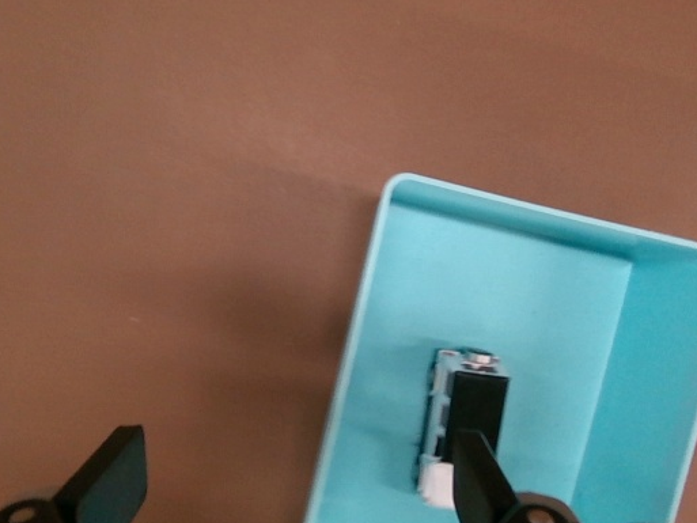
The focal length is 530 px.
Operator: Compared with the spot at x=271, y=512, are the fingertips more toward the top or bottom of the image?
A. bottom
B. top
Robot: B.
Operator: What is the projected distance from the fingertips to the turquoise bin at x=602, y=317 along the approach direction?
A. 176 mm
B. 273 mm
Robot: B.
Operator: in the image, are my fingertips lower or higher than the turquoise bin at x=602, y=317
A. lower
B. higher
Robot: A.
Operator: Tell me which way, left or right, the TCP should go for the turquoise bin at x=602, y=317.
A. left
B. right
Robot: B.
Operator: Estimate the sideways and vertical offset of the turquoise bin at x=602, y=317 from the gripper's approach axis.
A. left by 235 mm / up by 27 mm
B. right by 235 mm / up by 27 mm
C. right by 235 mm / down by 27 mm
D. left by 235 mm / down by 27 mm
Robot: C.
